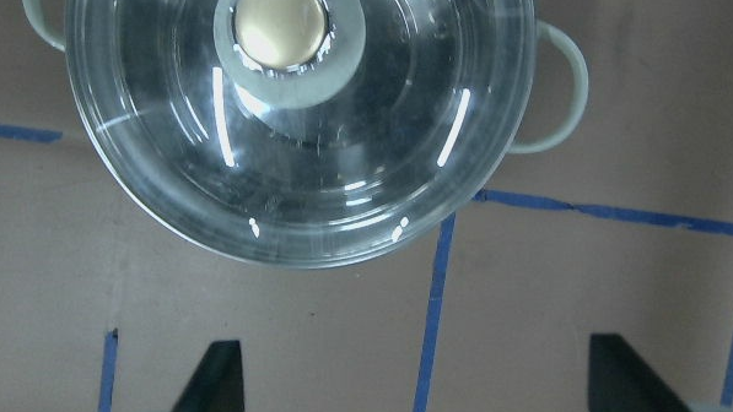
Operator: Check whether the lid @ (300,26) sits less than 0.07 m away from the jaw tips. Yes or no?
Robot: No.
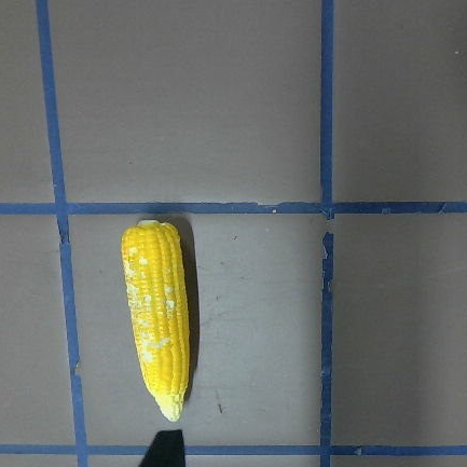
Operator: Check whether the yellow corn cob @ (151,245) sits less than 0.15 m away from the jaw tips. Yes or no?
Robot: No.
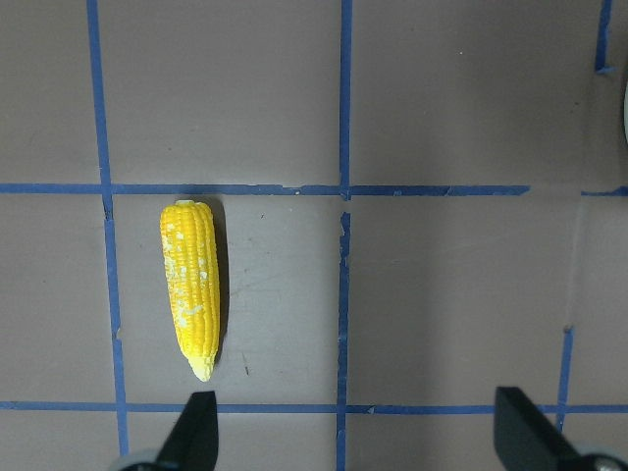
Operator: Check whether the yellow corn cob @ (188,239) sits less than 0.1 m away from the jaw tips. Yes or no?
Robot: No.
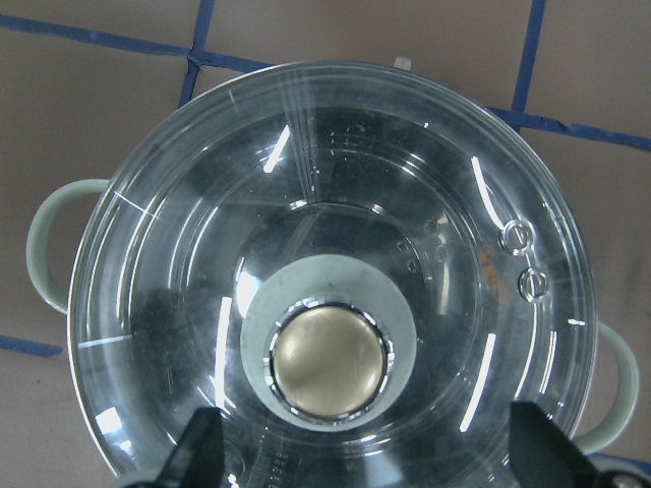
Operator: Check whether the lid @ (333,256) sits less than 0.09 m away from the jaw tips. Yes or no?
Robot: Yes.
